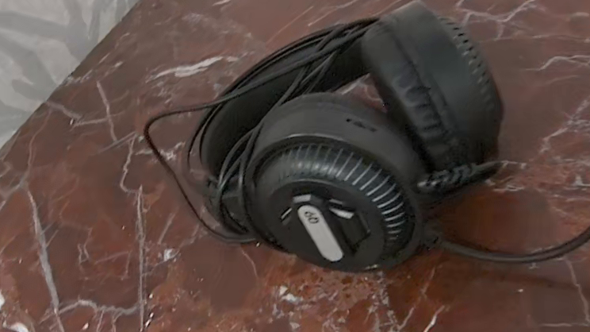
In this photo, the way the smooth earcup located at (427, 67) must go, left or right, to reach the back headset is left.
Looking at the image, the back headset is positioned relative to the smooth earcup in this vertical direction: down.
